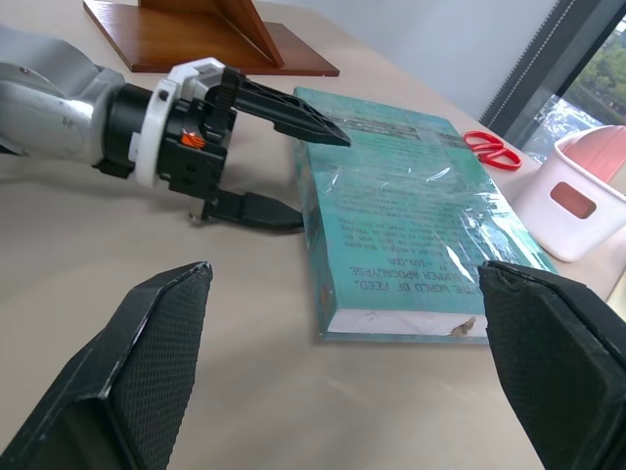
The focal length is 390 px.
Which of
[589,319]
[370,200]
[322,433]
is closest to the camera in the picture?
[589,319]

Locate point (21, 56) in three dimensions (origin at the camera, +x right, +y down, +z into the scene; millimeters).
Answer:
(-143, -90, 190)

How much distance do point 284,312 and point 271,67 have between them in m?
0.377

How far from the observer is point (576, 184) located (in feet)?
1.185

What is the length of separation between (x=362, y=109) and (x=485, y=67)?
0.640 m

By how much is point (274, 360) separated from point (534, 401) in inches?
6.16

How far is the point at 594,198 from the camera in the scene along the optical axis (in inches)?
13.99

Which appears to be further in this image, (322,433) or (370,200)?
(370,200)

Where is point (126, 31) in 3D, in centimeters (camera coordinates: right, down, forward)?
(-21.5, -24.3, 45.4)

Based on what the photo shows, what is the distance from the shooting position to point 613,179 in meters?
0.346

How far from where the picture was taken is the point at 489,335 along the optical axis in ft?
0.308

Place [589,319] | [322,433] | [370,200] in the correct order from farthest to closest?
[370,200] > [322,433] > [589,319]

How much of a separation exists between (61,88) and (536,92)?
0.918m

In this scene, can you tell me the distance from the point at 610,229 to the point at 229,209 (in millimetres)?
360

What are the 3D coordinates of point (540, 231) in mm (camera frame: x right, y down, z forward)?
(243, -4, 395)

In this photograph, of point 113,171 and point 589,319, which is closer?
point 589,319

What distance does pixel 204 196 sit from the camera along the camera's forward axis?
0.244 m

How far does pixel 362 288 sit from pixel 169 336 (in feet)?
0.517

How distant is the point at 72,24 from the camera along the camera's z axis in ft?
1.452

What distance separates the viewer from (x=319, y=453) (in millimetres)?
184

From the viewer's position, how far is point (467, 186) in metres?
0.327

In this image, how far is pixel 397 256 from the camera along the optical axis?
24.4 cm

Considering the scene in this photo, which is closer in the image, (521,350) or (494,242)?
(521,350)
